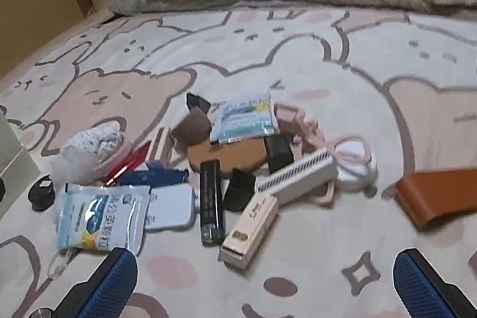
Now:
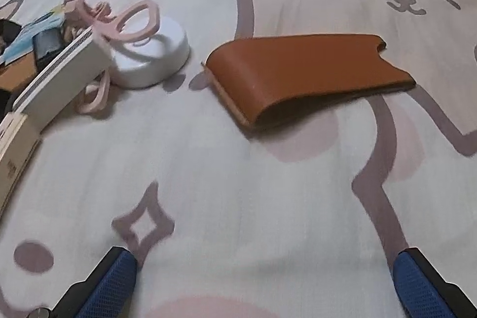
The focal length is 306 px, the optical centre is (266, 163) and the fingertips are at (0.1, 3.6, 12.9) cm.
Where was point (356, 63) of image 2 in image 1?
[475, 190]
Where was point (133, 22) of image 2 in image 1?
[348, 148]
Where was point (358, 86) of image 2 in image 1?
[476, 206]
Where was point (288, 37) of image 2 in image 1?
[440, 172]
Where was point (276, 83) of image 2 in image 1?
[435, 203]
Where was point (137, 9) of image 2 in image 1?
[350, 138]
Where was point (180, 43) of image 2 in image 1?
[374, 165]
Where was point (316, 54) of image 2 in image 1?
[454, 185]
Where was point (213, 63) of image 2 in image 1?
[400, 186]
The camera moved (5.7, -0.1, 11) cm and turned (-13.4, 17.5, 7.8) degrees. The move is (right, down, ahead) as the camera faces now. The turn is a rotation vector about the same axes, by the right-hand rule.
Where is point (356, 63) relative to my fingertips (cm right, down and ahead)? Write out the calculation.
In image 1: (475, 190)
Lens distortion: too large to triangulate
Depth by eye ≈ 15.1 cm
Right of the camera ≈ 4.8 cm
Down from the camera ≈ -5.3 cm
Offset = (right, down, depth) − fingertips = (4.8, -5.3, 15.1) − (0.1, 3.6, 12.9) = (4.7, -8.9, 2.2) cm
Between the fingers? no
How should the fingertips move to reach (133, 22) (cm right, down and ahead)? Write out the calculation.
In image 1: (348, 148)
Lens distortion: too large to triangulate
Depth by eye ≈ 15.6 cm
Right of the camera ≈ -7.9 cm
Down from the camera ≈ -8.4 cm
Offset = (right, down, depth) − fingertips = (-7.9, -8.4, 15.6) − (0.1, 3.6, 12.9) = (-8.0, -12.0, 2.7) cm
Between the fingers? no
